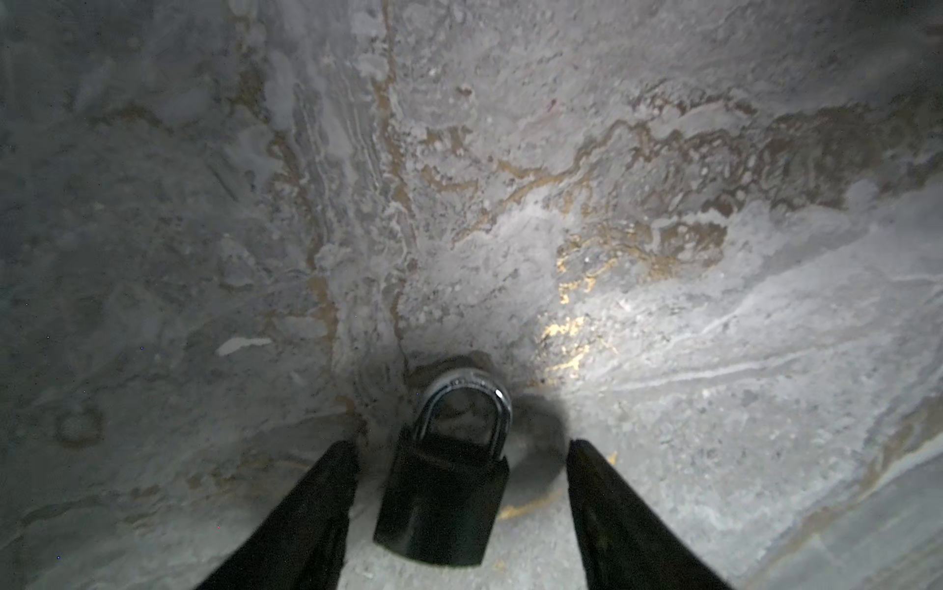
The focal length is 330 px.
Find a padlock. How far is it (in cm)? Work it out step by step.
Location: (447, 482)
Opposite edges: (396, 451), (506, 480)
Size in the image = √((506 − 396)² + (480 − 451)²) = 114 px
Physical size ≈ 3.1 cm
Depth = focal length × physical size ÷ size in the image = 330 × 3.1 ÷ 114 = 9.0 cm
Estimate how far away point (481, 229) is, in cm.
9.1
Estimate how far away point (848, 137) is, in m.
0.093
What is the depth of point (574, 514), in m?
0.092
